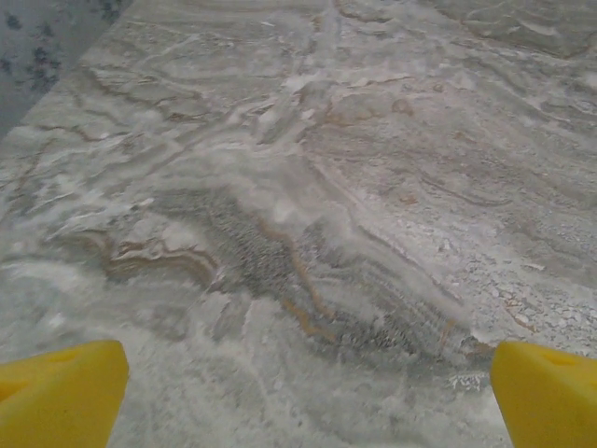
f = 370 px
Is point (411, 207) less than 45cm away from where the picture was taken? Yes.
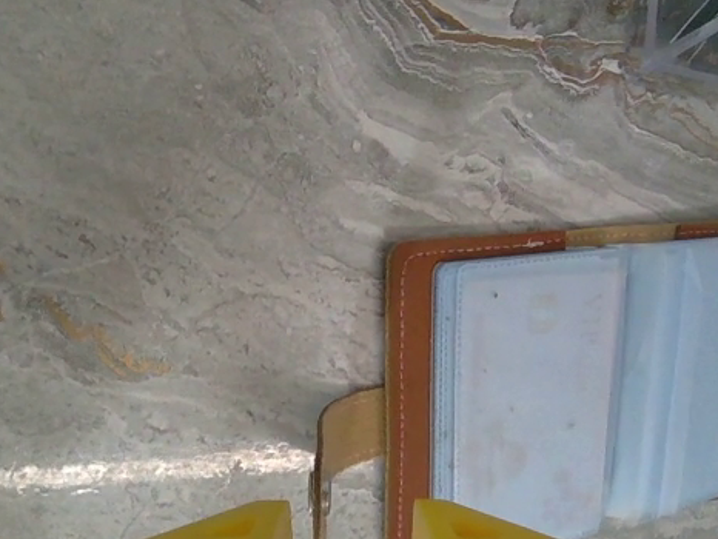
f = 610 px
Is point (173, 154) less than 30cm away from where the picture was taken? Yes.
